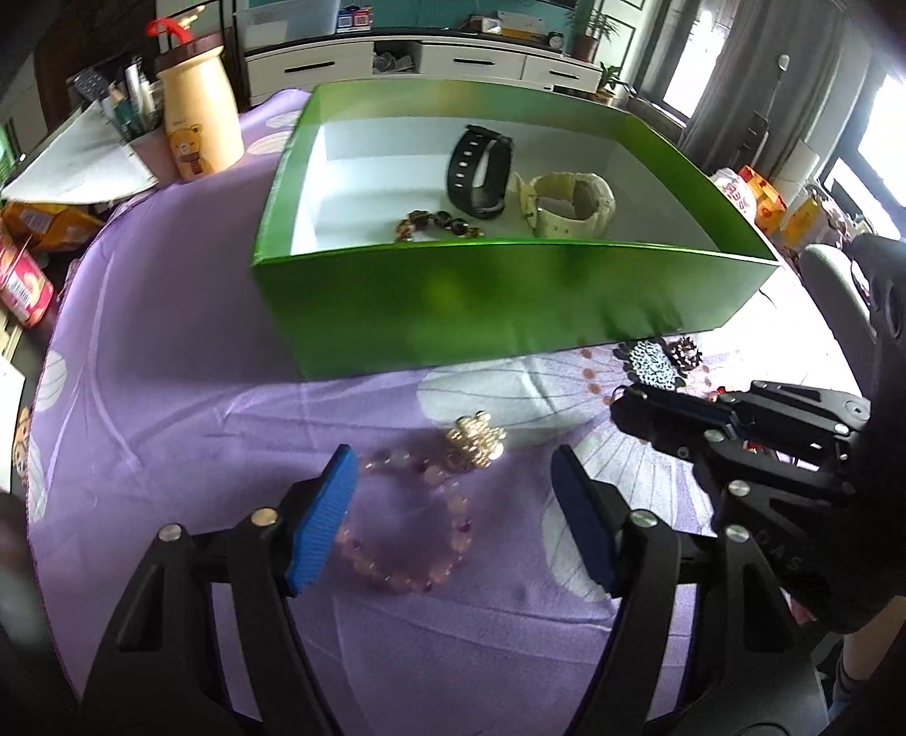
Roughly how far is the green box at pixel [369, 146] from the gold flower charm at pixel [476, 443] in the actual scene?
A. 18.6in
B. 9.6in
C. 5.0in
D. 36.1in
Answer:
B
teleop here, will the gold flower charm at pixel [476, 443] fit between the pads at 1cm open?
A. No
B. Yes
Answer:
A
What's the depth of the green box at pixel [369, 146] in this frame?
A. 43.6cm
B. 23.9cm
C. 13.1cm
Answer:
B
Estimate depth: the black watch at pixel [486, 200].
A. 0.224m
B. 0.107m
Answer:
A
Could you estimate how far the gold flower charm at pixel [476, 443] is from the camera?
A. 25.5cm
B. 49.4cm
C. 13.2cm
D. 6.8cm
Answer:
C
